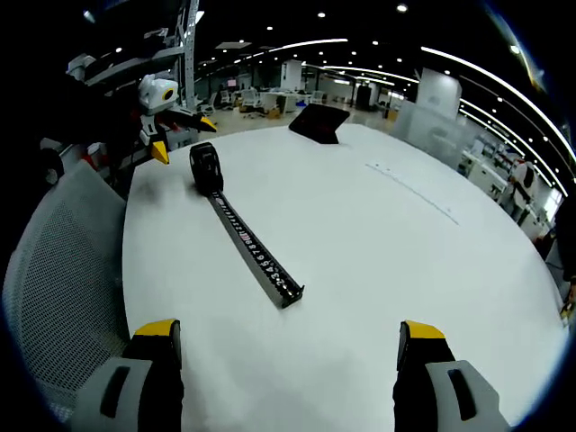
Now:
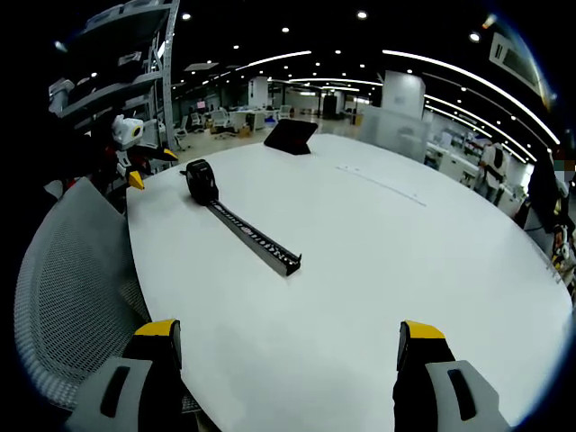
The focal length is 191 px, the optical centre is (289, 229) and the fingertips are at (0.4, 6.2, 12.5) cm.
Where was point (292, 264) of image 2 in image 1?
[292, 294]
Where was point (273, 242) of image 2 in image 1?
[273, 259]
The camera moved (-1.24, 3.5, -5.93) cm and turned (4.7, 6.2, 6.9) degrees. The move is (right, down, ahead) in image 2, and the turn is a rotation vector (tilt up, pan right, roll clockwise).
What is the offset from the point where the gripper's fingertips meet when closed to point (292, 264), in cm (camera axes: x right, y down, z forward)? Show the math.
Match in image 1: (292, 294)
Lens distortion: small
Without the rotation = (292, 294) rotated by (-4.7, -6.2, -6.9) degrees = (280, 313)
Disparity in y = 313 - 264 = 49 px
Pixels from centre = 313 - 229 = 84 px
Depth = (focal length · move down - pixels from centre · move ahead) / disparity = (191 · 3.5 - 84 · (-5.93)) / 49 = (668.5 - (-498.12)) / 49 = 1166.62 / 49 = 23.8 cm
Right of the camera = (x - centre x) · depth / focal length = (292 - 289) · 23.8 / 191 = 0.4 cm
Down from the camera = (y - centre y) · depth / focal length = (264 - 229) · 23.8 / 191 = 4.4 cm
Offset = (right, down, depth) - fingertips = (0.4, 4.4, 23.8) - (0.4, 6.2, 12.5) = (0.0, -1.8, 11.3) cm
Between the fingers? no
